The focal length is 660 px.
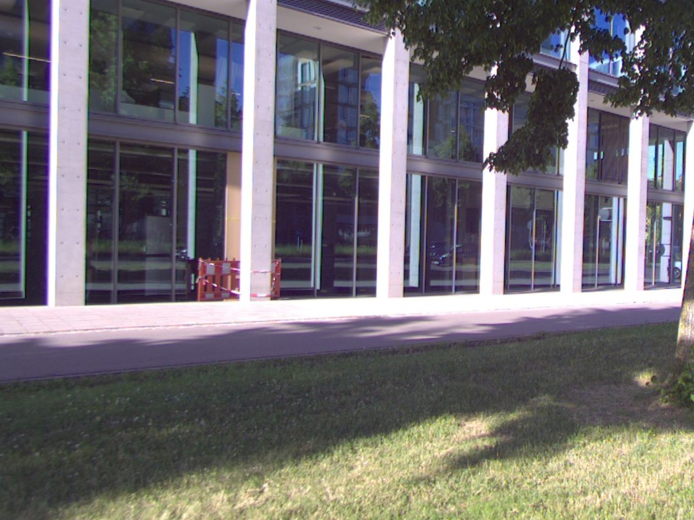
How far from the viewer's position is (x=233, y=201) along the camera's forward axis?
1687 cm

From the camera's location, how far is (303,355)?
347 inches

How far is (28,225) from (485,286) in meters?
11.6

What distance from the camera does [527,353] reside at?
8176mm

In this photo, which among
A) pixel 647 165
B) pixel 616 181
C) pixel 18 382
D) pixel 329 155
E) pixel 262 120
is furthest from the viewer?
pixel 616 181

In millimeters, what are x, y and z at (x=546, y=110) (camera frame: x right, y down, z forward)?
(2252, -1632, 7177)

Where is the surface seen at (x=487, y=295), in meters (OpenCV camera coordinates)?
(3.82, 0.93, 17.51)

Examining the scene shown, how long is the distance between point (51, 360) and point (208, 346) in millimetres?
1850

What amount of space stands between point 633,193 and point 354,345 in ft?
57.1

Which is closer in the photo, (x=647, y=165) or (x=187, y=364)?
(x=187, y=364)

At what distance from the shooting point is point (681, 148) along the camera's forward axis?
30116 millimetres

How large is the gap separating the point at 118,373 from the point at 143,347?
1357 mm

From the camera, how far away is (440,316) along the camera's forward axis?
1288 cm

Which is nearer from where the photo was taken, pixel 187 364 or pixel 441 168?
pixel 187 364

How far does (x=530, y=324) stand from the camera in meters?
12.2

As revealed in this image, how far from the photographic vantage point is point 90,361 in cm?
813

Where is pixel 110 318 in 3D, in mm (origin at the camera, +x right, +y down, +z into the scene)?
(-3720, 913, 11298)

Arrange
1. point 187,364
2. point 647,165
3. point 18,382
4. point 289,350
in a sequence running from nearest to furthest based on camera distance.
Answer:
point 18,382
point 187,364
point 289,350
point 647,165

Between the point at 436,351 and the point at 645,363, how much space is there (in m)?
2.74

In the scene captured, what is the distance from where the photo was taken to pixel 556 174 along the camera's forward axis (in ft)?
74.9

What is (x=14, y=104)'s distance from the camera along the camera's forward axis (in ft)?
46.9

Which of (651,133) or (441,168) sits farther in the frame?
(651,133)

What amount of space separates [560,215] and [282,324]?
15.1 m
